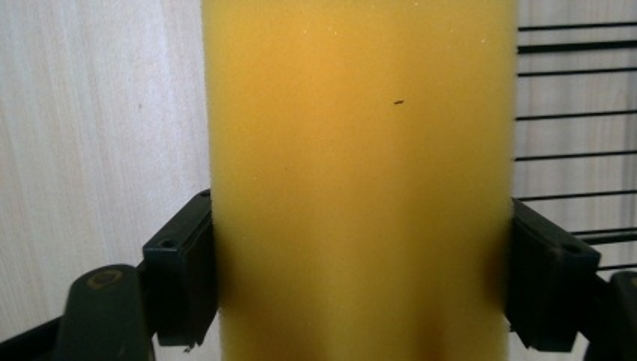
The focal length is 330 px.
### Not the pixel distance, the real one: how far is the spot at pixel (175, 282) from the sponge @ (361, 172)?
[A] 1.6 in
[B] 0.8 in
[A]

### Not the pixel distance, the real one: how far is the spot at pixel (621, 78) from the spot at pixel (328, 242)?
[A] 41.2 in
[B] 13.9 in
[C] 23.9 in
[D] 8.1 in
[D]

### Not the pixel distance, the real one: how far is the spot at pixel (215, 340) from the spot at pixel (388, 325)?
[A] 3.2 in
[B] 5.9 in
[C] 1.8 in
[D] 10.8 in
[B]

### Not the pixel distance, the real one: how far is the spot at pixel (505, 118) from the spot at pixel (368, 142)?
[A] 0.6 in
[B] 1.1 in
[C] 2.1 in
[B]

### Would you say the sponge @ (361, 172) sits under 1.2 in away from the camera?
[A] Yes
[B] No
[B]

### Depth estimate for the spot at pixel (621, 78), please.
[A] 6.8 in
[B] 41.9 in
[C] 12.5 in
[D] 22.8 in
[A]

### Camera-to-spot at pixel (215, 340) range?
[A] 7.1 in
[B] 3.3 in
[A]

